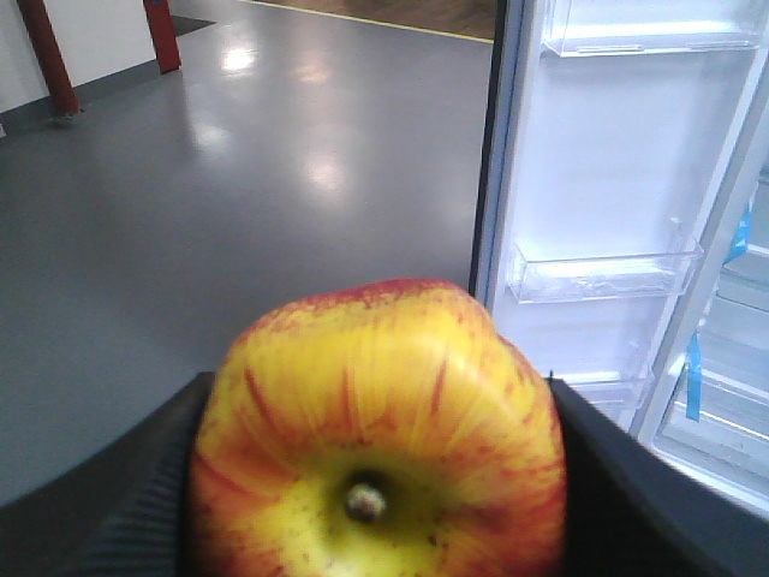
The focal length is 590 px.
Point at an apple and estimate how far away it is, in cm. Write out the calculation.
Pixel: (377, 439)
Endpoints: (200, 427), (559, 427)
Size in pixels = 559 - 200 = 359 px
Actual size ≈ 5.6 cm
Depth = focal length × actual size / size in pixels = 590 × 5.6 / 359 = 9.2 cm
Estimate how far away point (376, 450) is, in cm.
8.6
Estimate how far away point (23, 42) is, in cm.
298.4
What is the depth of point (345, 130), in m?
3.134
